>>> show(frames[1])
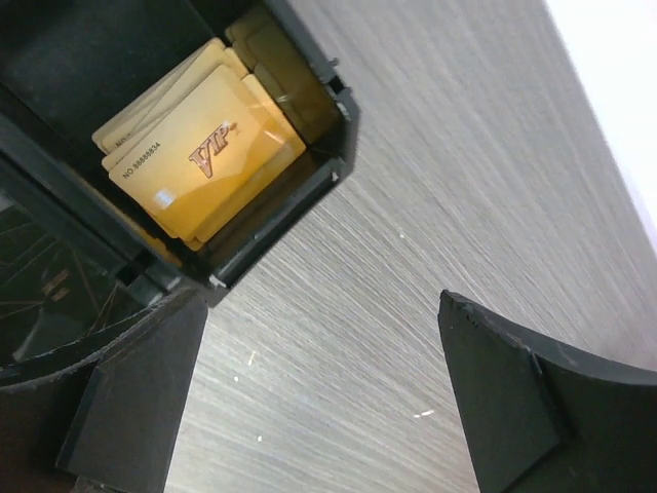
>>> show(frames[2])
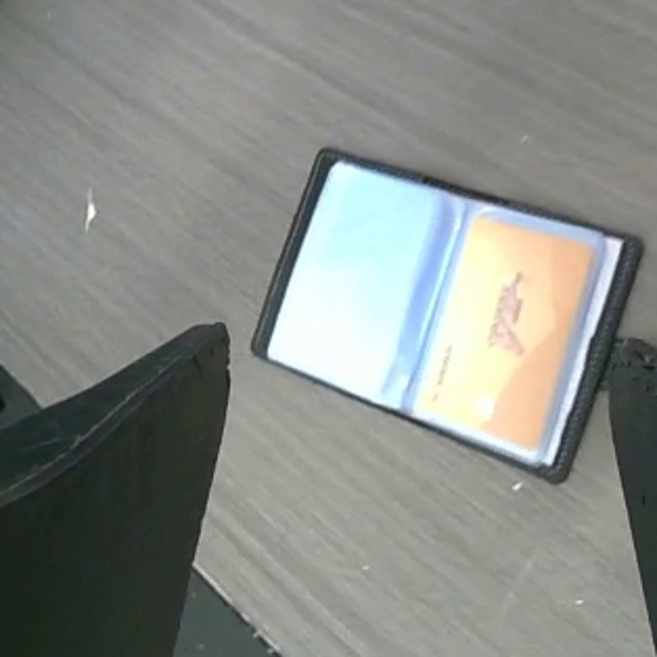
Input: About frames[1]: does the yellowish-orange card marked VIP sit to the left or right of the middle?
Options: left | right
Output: left
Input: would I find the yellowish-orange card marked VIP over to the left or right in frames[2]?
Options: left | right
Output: right
